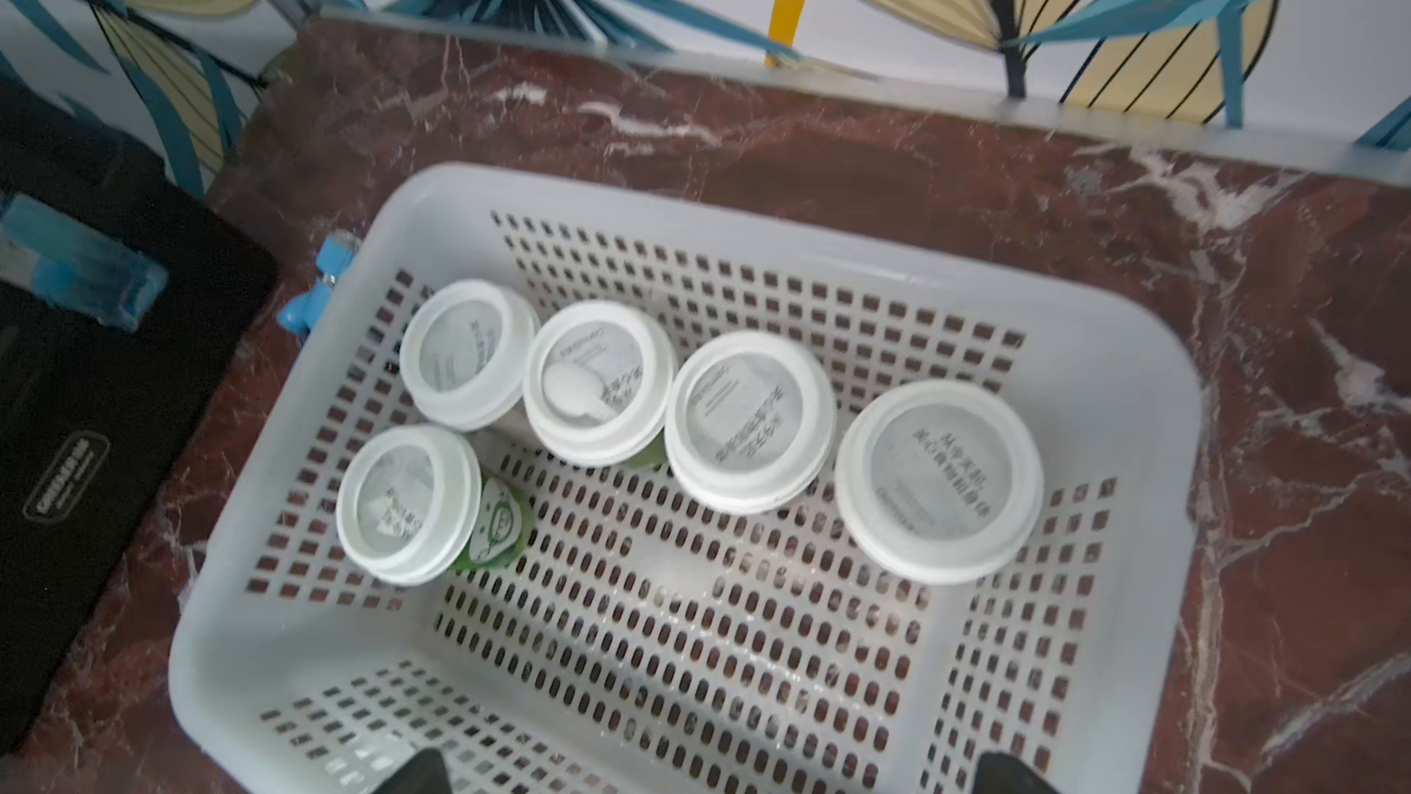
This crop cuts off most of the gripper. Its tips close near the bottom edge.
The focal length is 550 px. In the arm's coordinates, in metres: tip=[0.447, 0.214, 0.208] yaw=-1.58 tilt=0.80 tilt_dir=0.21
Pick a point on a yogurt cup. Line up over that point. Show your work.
Yogurt cup: pixel (936, 464)
Spot straight below the gripper: (794, 702)
Offset right in the image ≈ 0.062 m
Offset up in the image ≈ 0.083 m
Image right, in the arm's axes = (cos(yaw), sin(yaw)) = (cos(-1.58), sin(-1.58)) = (-0.009, -1.000)
Image up, in the arm's axes = (-sin(yaw), cos(yaw)) = (1.000, -0.009)
Move = offset right × image right + offset up × image up = 0.062 × (-0.009, -1.000) + 0.083 × (1.000, -0.009) = (0.082, -0.063) m
Target = tip + move = (0.447, 0.214) + (0.082, -0.063) = (0.529, 0.151) m
Length of the move = √(0.082² + (-0.063)²) = 0.103 m
Lined up before moving (within 0.02 m)? 0.103 ≥ 0.02, so no
